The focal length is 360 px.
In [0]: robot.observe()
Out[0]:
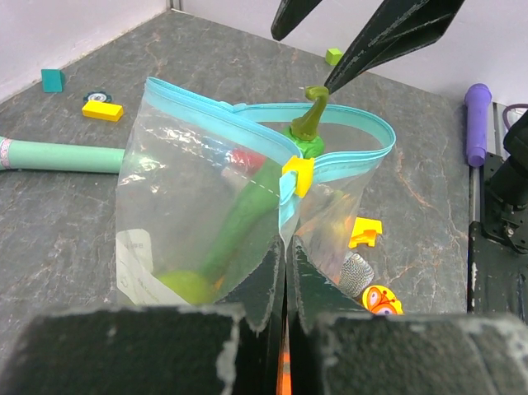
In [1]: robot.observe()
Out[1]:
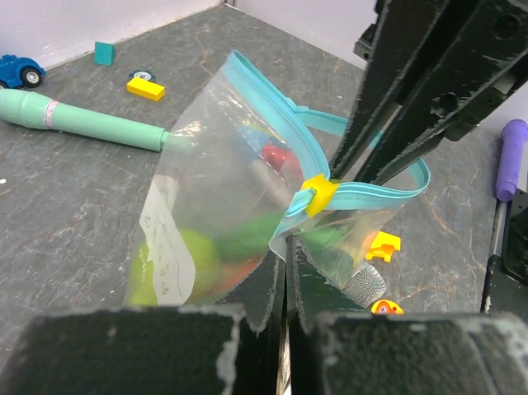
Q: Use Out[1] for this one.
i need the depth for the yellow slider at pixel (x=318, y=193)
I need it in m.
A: 0.134 metres
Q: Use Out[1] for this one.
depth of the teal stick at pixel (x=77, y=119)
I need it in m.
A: 0.466 metres
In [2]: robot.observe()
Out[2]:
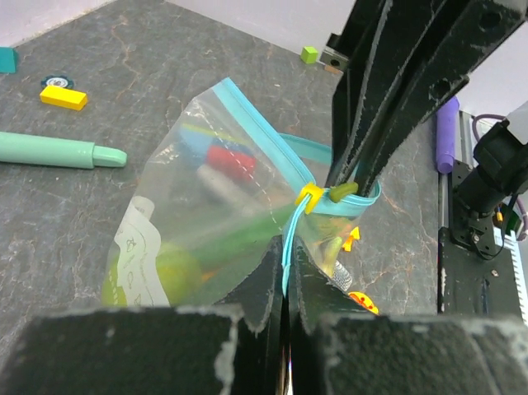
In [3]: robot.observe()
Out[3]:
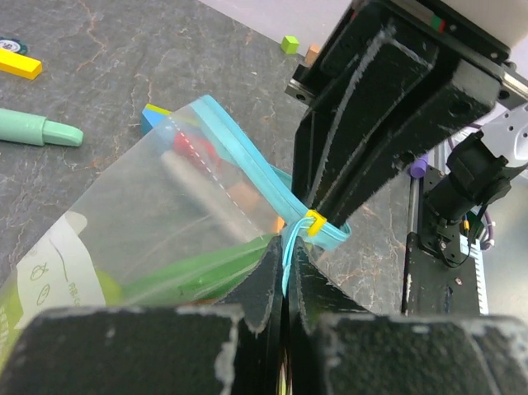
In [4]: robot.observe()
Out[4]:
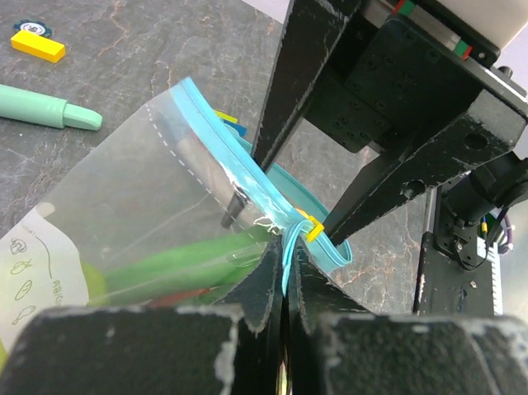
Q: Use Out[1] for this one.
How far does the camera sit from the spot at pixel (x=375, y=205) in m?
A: 0.150 metres
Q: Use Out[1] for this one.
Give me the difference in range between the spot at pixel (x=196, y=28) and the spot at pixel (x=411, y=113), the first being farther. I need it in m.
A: 0.606 metres
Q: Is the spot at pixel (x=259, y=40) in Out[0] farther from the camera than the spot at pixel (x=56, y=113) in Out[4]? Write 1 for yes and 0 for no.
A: 1
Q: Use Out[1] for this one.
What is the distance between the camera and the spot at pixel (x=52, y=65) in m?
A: 0.577 metres
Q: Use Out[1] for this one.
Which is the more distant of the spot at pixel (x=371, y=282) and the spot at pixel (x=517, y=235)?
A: the spot at pixel (x=517, y=235)
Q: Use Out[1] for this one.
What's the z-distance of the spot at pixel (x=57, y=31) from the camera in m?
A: 0.581 metres
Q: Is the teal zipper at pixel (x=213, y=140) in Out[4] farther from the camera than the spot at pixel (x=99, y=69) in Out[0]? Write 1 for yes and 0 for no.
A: 0
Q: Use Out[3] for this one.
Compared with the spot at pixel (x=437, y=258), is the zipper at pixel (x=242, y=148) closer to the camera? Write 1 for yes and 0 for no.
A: 1
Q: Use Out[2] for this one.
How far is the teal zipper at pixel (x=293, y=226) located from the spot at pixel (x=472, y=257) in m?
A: 0.448 metres
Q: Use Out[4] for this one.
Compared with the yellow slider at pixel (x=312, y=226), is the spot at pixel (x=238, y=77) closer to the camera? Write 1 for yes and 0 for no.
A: 0
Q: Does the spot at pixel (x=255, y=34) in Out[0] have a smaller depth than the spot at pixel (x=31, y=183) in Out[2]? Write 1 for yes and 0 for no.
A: 0
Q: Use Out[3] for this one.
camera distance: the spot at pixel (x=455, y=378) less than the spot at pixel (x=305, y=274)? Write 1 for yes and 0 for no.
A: 1
